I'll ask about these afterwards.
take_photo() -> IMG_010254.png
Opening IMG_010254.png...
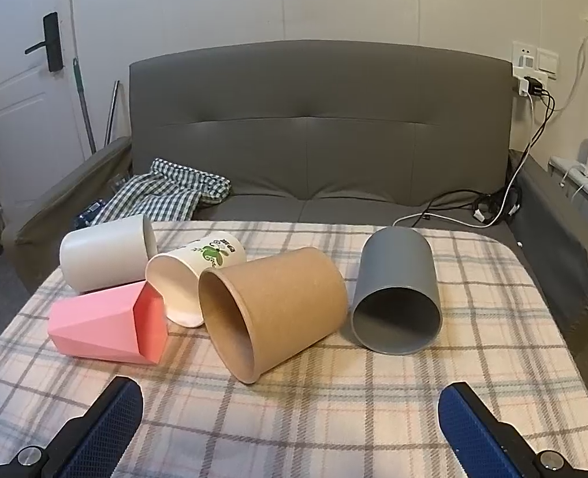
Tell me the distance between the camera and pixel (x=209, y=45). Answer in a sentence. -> From the viewpoint of this photo, pixel (x=209, y=45) is 98.9 cm away.
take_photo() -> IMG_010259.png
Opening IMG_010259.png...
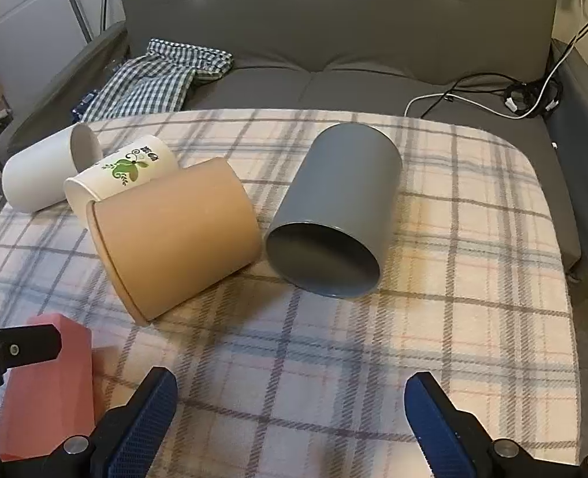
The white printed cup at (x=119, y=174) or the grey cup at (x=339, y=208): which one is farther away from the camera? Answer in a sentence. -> For the white printed cup at (x=119, y=174) versus the grey cup at (x=339, y=208), the deeper object is the white printed cup.
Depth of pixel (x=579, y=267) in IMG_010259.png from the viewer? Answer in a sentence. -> As far as I can tell, pixel (x=579, y=267) in IMG_010259.png is 47.9 cm from the camera.
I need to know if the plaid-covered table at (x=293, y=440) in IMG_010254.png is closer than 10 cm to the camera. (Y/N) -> N
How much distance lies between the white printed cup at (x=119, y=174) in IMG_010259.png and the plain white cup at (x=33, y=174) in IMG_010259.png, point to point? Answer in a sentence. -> The 3D distance between the white printed cup at (x=119, y=174) in IMG_010259.png and the plain white cup at (x=33, y=174) in IMG_010259.png comes to 12.8 cm.
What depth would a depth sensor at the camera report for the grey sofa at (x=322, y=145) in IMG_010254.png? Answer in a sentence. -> The grey sofa at (x=322, y=145) in IMG_010254.png appears at a camera distance of 96.4 cm.
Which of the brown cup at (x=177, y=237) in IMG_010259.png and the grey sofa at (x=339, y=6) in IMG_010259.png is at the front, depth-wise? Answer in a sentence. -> Of the brown cup at (x=177, y=237) in IMG_010259.png and the grey sofa at (x=339, y=6) in IMG_010259.png, the shallower in depth is the brown cup.
